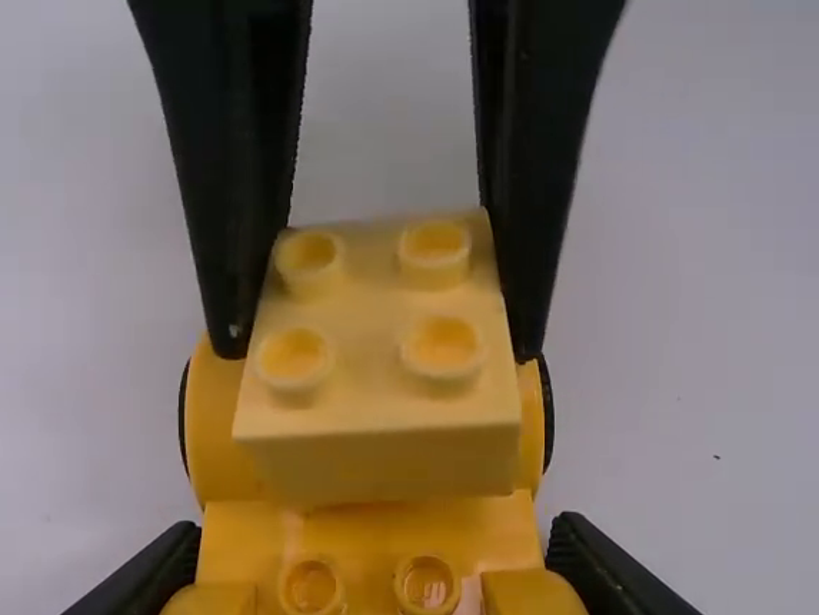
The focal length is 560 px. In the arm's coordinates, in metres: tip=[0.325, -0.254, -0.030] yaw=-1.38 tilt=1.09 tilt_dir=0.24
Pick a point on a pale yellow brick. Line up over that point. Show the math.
Pale yellow brick: pixel (383, 351)
Where the gripper would land: (376, 551)
Offset right in the picture ≈ 0.005 m
Offset up in the picture ≈ 0.010 m
Picture right, in the arm's axes = (cos(yaw), sin(yaw)) = (cos(-1.38), sin(-1.38)) = (0.190, -0.982)
Picture up, in the arm's axes = (-sin(yaw), cos(yaw)) = (0.982, 0.190)
Move = offset right × picture right + offset up × picture up = 0.005 × (0.190, -0.982) + 0.010 × (0.982, 0.190) = (0.011, -0.003) m
Goal = tip + move = (0.325, -0.254) + (0.011, -0.003) = (0.336, -0.257) m
Length of the move = √(0.011² + (-0.003)²) = 0.011 m
Already lined up (within 0.02 m)? 0.011 < 0.02, so yes
